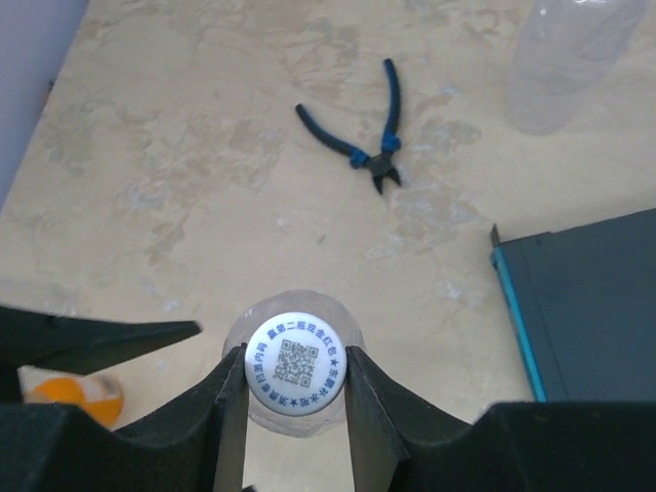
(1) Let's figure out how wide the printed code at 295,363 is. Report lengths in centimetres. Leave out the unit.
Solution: 1.0
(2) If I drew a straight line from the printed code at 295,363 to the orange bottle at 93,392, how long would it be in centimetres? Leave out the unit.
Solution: 42.9
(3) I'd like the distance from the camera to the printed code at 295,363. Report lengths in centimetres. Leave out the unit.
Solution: 12.4
